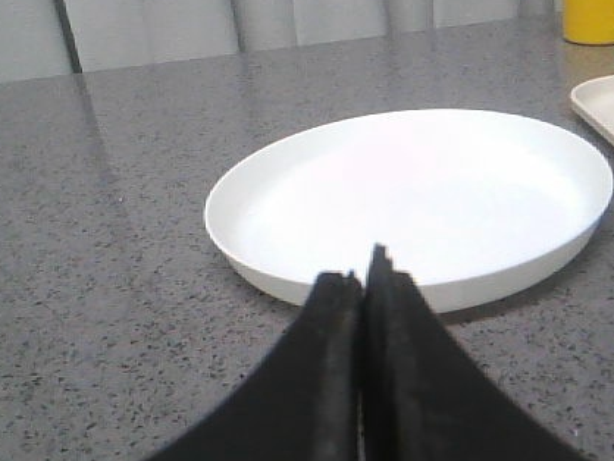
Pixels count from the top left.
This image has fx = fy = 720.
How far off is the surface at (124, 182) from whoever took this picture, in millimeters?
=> 442 mm.
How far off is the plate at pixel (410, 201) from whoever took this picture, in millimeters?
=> 358 mm.
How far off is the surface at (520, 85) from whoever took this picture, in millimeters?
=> 502 mm.
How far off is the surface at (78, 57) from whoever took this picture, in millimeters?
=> 723 mm.
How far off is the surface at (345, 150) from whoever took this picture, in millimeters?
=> 415 mm.
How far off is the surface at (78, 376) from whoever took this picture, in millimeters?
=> 275 mm.
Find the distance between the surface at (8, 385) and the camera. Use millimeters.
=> 278 mm.
